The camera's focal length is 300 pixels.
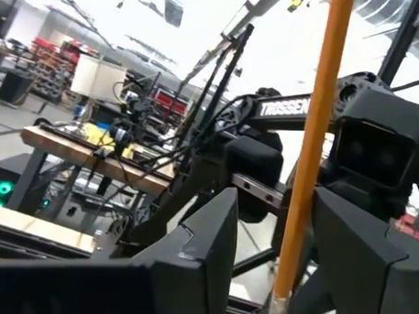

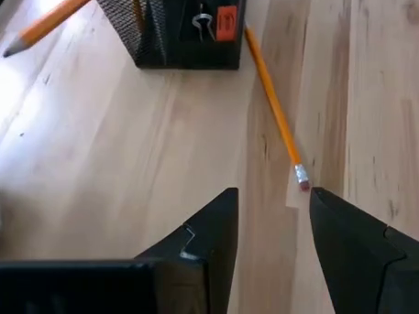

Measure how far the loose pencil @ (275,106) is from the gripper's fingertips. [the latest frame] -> The gap is 17.0 cm.
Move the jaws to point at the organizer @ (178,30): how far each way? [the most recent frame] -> Shift 8.0 cm left and 6.7 cm up.
